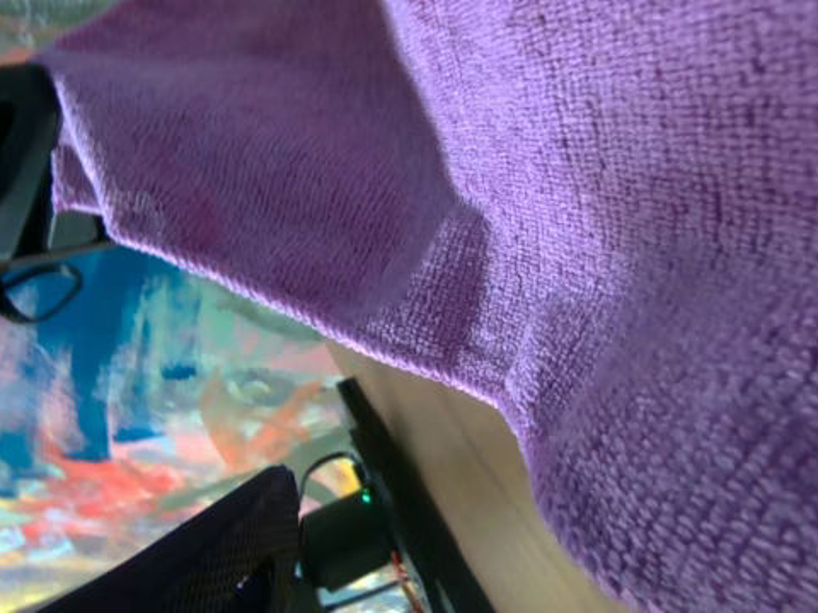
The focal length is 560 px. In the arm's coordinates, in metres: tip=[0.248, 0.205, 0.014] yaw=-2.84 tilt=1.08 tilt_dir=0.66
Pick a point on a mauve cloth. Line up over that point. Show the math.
Mauve cloth: pixel (653, 213)
Where the gripper would land: (638, 424)
Offset right in the picture ~ -0.007 m (as if seen from straight overhead; perspective puts the point's pixel right of the landing spot)
Offset up in the picture ~ 0.045 m
Picture right, in the arm's axes = (cos(yaw), sin(yaw)) = (cos(-2.84), sin(-2.84)) = (-0.955, -0.297)
Picture up, in the arm's axes = (-sin(yaw), cos(yaw)) = (0.297, -0.955)
Move = offset right * picture right + offset up * picture up = -0.007 * (-0.955, -0.297) + 0.045 * (0.297, -0.955) = (0.020, -0.041) m
New position = tip + move = (0.248, 0.205) + (0.020, -0.041) = (0.268, 0.164) m
Length of the move = sqrt(0.020**2 + (-0.041)**2) = 0.046 m
Lined up already (within 0.02 m)? 0.046 >= 0.02, so no
